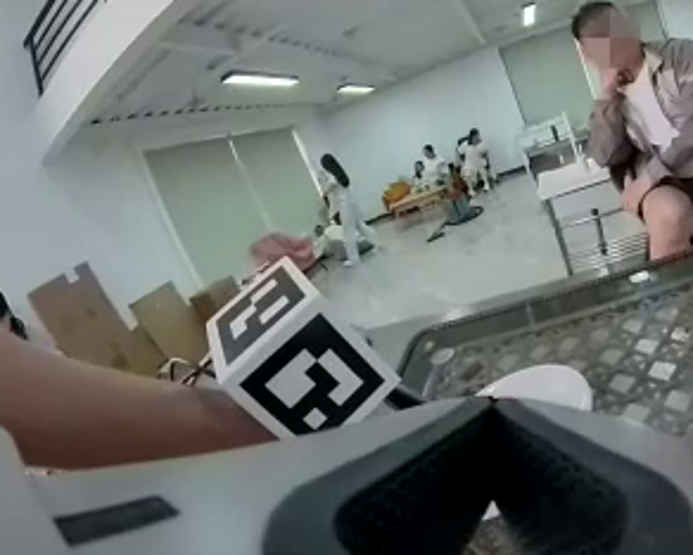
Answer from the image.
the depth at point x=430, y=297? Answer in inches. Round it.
Roughly 115 inches
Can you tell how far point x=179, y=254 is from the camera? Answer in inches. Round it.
Roughly 175 inches
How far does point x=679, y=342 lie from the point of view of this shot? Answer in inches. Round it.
Roughly 10 inches
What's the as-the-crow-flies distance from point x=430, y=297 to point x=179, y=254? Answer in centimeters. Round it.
Roughly 309 centimeters
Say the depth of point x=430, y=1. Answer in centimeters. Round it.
Roughly 323 centimeters
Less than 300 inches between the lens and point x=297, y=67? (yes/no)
Yes
